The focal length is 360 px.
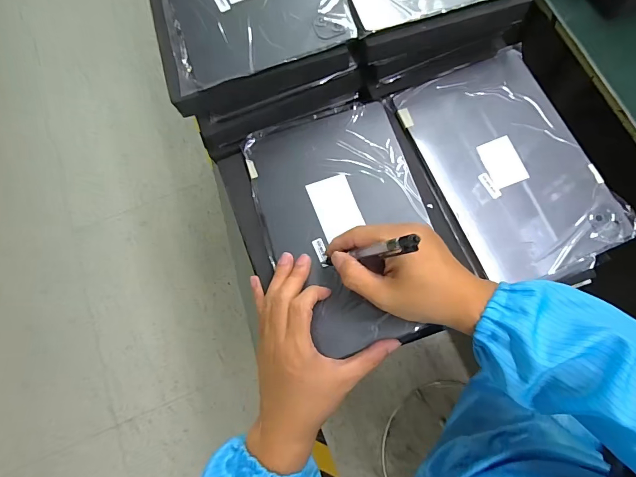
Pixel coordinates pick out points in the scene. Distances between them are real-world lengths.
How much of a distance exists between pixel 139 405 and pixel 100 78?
3.164 feet

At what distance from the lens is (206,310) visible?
1056 millimetres

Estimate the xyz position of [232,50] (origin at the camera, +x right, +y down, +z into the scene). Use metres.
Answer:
(-0.083, -0.189, 0.373)

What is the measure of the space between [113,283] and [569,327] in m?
1.19

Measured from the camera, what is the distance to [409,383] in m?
0.95

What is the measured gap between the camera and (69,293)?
113.9cm

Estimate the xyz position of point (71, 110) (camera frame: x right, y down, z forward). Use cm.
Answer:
(-80.7, -42.6, 130.4)

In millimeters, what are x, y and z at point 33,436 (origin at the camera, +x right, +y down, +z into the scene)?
(-728, 514, 1030)

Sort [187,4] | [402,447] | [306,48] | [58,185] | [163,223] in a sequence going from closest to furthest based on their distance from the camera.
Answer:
[306,48] → [187,4] → [402,447] → [163,223] → [58,185]

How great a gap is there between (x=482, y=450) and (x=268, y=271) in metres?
0.34

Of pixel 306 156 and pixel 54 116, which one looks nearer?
pixel 306 156

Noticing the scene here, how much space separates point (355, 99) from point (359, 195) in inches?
4.81

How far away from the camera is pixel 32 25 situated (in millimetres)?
1389

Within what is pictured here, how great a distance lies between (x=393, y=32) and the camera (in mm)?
359

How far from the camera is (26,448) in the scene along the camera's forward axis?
1.02 meters

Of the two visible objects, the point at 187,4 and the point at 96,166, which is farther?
the point at 96,166

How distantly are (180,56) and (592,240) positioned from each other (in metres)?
0.46

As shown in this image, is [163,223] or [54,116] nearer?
[163,223]

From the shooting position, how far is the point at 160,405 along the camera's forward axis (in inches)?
39.92

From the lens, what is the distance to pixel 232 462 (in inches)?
13.48

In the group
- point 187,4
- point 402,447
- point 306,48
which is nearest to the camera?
point 306,48

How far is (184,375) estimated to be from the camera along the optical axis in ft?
3.33

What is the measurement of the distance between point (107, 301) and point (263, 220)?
93.3 centimetres
